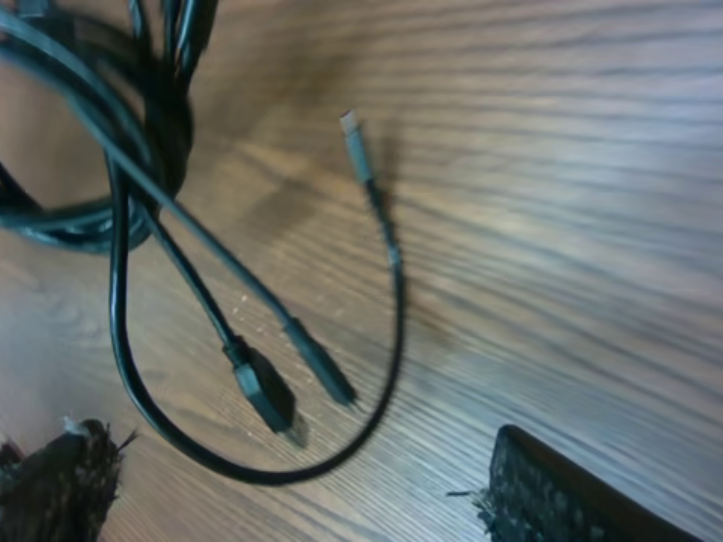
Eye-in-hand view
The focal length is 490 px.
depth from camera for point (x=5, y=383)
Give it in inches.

Depth: 18.8 in.

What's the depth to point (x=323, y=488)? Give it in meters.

Somewhere near 0.255 m.

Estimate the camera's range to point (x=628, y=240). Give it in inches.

Somewhere near 6.8 in.

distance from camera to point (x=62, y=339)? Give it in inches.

It's about 15.6 in away.

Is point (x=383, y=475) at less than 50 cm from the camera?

yes

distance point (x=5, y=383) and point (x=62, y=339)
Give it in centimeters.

I get 15.6 cm.

